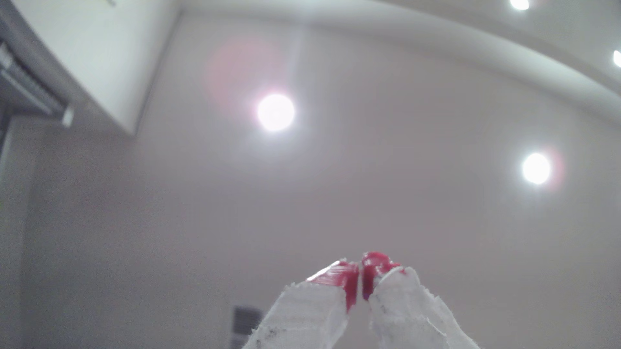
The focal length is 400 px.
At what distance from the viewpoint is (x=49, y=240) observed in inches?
28.93

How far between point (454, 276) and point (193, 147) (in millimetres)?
655

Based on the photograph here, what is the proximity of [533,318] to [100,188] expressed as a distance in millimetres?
1133

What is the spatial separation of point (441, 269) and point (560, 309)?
0.436m

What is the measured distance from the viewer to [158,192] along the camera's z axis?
0.799 m

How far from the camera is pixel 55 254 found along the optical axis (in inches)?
28.83

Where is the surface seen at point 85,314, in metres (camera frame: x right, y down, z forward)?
(-0.570, 0.313, 0.723)

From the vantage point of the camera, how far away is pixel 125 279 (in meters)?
0.756

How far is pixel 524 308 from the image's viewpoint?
2.873ft

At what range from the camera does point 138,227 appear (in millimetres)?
780

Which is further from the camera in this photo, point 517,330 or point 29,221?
point 517,330

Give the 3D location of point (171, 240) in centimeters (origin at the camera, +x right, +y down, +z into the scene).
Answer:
(-32.8, 12.4, 78.8)

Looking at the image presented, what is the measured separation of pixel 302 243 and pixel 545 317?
2.292 ft

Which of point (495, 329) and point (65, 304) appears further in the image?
point (495, 329)

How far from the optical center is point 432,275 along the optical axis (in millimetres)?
854

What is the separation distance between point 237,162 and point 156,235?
24.1 centimetres

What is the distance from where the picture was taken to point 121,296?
748 mm

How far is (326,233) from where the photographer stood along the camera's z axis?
32.99 inches

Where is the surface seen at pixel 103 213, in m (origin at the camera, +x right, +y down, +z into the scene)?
(-0.503, 0.070, 0.772)

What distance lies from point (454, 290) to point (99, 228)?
2.723ft
